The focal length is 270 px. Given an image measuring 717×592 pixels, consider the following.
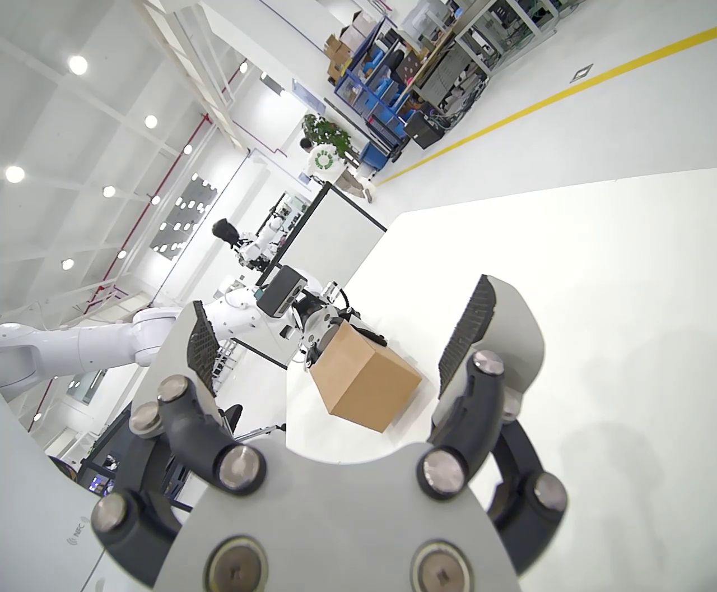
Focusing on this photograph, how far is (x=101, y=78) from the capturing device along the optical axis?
9.553 ft

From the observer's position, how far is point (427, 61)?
2865 mm

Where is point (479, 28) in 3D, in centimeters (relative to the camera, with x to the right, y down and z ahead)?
(152.7, -295.2, 290.5)

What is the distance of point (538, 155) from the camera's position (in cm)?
156.9

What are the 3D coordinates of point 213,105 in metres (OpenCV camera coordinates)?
(-2.284, -2.967, 4.381)

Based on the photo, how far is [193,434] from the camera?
0.060 m

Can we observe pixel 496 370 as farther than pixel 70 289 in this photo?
No

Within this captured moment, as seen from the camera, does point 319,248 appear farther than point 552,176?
No

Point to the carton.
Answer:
(364, 386)

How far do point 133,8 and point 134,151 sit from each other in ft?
6.646

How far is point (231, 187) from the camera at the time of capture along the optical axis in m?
5.176

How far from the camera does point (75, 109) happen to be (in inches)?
112.86

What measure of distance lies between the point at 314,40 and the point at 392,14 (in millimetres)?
987

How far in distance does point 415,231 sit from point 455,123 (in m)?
3.419

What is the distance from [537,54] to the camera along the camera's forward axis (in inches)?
96.51

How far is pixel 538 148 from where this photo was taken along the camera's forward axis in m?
1.599

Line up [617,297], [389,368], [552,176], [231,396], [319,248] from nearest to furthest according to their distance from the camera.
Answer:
[617,297], [389,368], [319,248], [552,176], [231,396]

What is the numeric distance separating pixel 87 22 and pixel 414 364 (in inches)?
172.19
